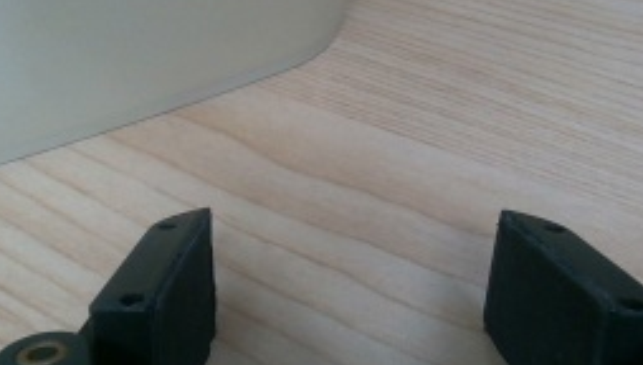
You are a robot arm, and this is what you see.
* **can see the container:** yep
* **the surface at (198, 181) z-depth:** 12.7 centimeters
